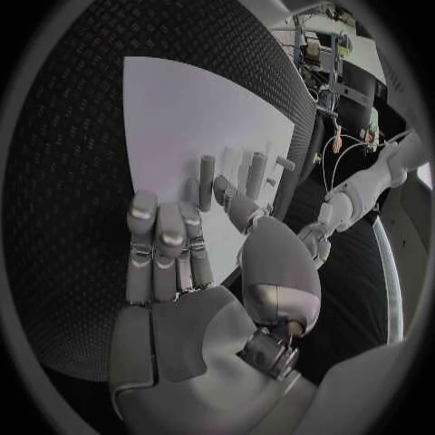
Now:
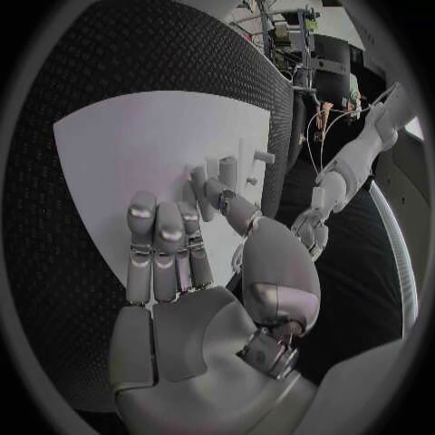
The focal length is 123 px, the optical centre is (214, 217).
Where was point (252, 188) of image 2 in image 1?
[270, 189]
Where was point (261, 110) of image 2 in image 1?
[285, 118]
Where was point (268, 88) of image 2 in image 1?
[294, 99]
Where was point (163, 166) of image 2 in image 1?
[206, 140]
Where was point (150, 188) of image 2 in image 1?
[192, 155]
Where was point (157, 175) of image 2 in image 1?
[199, 146]
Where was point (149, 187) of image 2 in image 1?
[190, 154]
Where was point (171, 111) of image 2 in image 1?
[220, 96]
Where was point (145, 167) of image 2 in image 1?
[192, 135]
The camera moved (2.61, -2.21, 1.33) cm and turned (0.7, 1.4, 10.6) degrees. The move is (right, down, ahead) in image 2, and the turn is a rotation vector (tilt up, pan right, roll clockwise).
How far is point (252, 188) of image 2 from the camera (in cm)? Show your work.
Same point in image 1: (270, 189)
Lens distortion: too large to triangulate
Depth ≈ 29.1 cm
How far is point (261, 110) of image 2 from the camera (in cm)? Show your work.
Same point in image 1: (285, 118)
Lens distortion: too large to triangulate
Depth ≈ 22.4 cm
